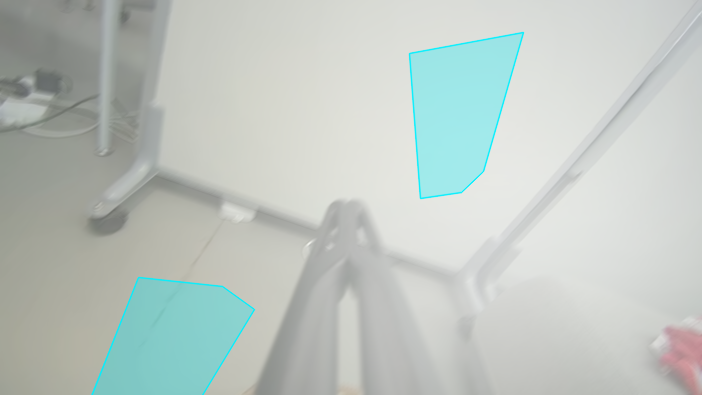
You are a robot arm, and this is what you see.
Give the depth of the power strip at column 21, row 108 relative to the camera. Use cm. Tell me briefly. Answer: 79.3 centimetres or so.
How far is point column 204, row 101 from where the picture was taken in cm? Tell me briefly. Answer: 67.4 centimetres from the camera.
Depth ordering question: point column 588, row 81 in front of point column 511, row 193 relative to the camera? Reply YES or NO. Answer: YES
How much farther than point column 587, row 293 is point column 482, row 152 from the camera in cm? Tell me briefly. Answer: It's 16.4 centimetres deeper.
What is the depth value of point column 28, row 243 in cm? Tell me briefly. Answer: I'd say 55.5 centimetres.
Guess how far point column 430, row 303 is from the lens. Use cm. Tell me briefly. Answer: Its depth is about 90.5 centimetres.
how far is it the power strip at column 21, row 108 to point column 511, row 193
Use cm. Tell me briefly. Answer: I get 137.0 centimetres.
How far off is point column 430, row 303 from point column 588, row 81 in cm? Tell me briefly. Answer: Around 69.9 centimetres.
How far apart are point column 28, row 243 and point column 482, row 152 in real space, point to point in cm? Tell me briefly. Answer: They're about 98.3 centimetres apart.
